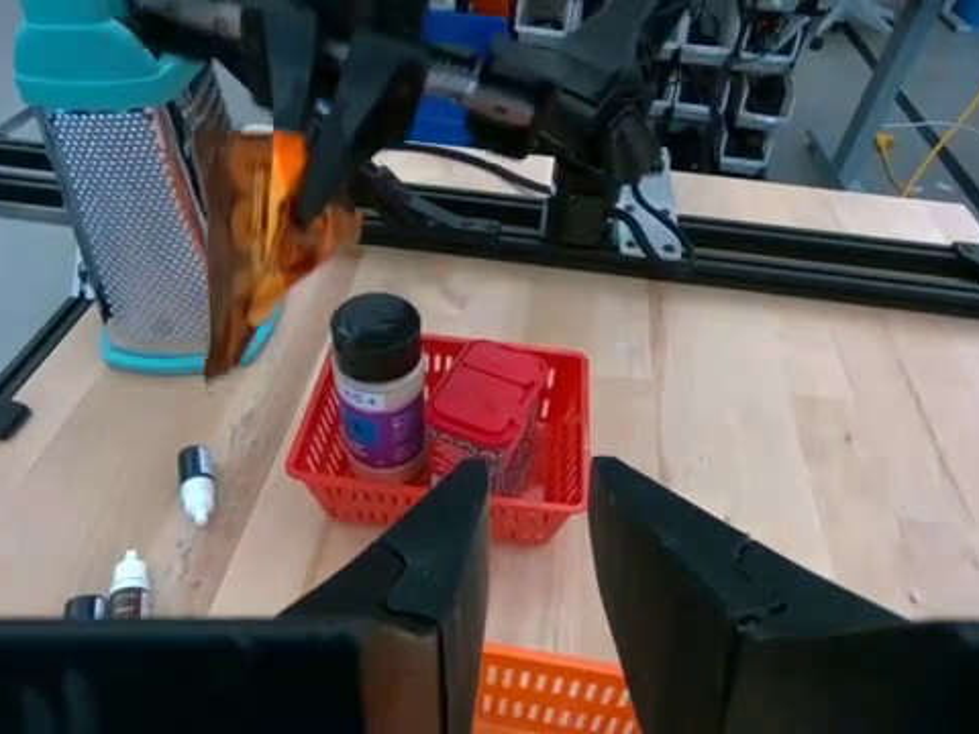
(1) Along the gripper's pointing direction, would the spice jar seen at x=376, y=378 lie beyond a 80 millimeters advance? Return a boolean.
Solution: true
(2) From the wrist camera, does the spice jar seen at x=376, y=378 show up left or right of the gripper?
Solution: left
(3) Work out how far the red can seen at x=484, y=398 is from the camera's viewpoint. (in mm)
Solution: 330
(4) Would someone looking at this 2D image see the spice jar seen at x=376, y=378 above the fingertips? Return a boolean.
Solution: true
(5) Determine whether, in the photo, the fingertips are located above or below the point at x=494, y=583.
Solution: above
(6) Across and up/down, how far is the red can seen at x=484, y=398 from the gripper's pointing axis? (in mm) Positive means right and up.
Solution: (-5, -73)
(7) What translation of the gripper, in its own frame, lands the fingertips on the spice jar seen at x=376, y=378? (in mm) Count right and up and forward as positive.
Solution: (-55, -55, 192)
